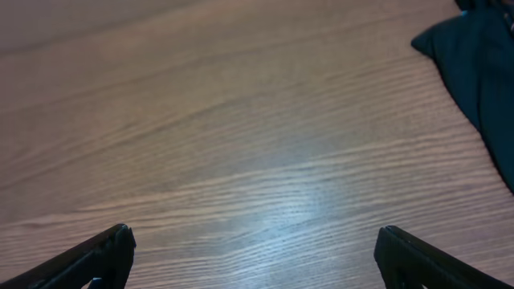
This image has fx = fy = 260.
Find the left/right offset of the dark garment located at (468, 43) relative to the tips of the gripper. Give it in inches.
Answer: Right: 11.0 inches.
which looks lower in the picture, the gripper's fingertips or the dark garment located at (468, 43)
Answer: The gripper's fingertips.
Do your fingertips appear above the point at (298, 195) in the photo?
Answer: No.
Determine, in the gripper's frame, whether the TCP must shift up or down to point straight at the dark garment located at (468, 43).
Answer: Up.
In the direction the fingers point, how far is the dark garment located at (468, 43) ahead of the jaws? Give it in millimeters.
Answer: 293 millimeters.
